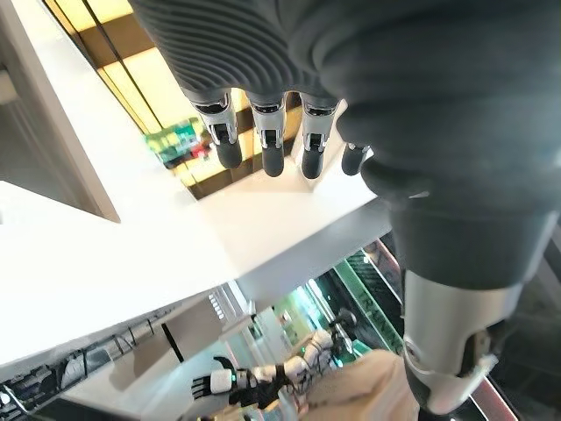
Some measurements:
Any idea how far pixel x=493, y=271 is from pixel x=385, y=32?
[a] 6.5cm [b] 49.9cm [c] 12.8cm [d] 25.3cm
a
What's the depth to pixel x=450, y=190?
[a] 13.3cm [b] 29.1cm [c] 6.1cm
c
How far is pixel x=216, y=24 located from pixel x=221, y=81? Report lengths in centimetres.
2.1cm
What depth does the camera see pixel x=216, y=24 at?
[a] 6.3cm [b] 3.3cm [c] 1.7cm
a
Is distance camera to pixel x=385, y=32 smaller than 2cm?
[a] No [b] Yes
a
